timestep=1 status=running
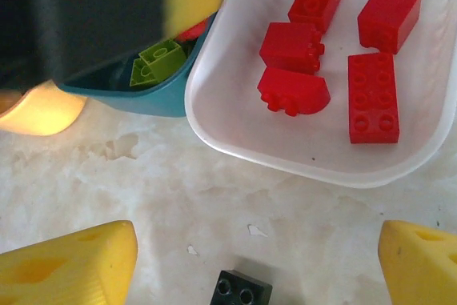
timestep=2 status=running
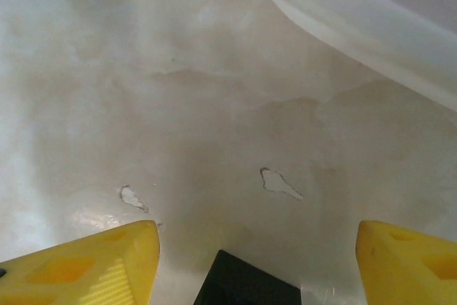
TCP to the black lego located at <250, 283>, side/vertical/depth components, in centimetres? left by 0.3 centimeters, then down by 1.8 centimeters, then back by 0.2 centimeters
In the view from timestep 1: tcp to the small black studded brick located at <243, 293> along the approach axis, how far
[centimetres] approx. 5.8 centimeters
